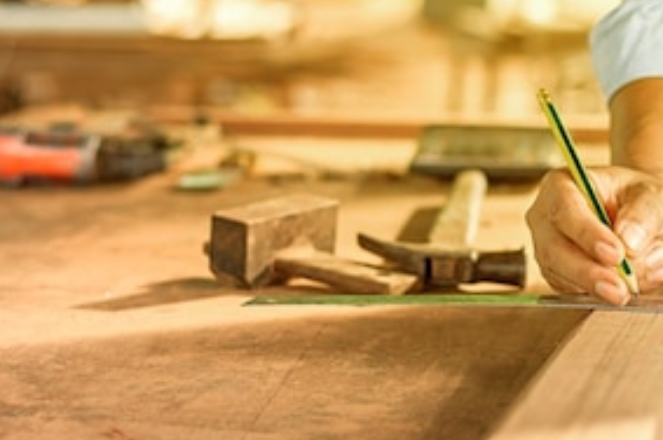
So how far away from us is the hammer at [291, 246] in this picture (feet)? A rough figure will do.
Approx. 5 ft.

Hey, which is nearer the camera, point [247, 249] or point [169, 420]?
Point [169, 420].

Quick one: depth of the pencil at [584, 181] (feet)? A rough figure will do.
Approx. 5 ft.

Please report the distance between the lens and the hand tool at [544, 300]. Report lengths in feet. A rough figure will do.
Approx. 5 ft.

Point [434, 169]: more than 3 ft from the lens or not?
Yes.

Under 9 ft from the camera, point [286, 270]?
Yes.

